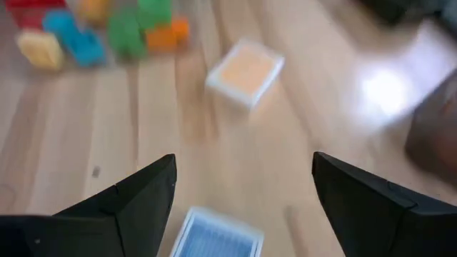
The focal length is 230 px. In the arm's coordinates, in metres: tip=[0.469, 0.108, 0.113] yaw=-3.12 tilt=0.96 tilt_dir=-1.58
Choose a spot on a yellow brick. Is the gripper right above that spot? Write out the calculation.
Yellow brick: pixel (38, 45)
Going straight down, the gripper lands at: (232, 222)
Gap right in the image ≈ -0.213 m
Gap up in the image ≈ 0.168 m
Image right, in the arm's axes = (cos(yaw), sin(yaw)) = (cos(-3.12), sin(-3.12)) = (-1.000, -0.022)
Image up, in the arm's axes = (-sin(yaw), cos(yaw)) = (0.022, -1.000)
Move = gap right * image right + gap up * image up = -0.213 * (-1.000, -0.022) + 0.168 * (0.022, -1.000) = (0.217, -0.163) m
Target = tip + move = (0.469, 0.108) + (0.217, -0.163) = (0.686, -0.055) m
Length of the move = sqrt(0.217^2 + (-0.163)^2) = 0.271 m
Lined up (within 0.02 m)? 0.271 >= 0.02, so no
